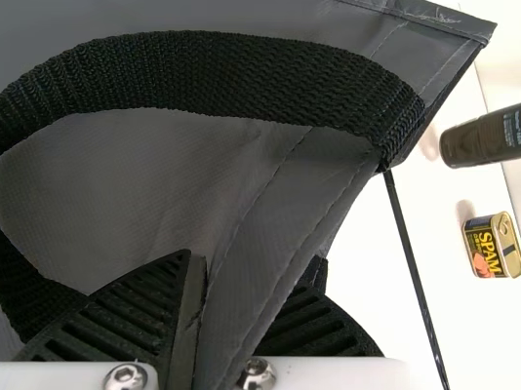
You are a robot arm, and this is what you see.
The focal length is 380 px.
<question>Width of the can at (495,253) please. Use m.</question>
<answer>Around 0.075 m</answer>
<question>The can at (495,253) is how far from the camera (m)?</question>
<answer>Around 0.555 m</answer>
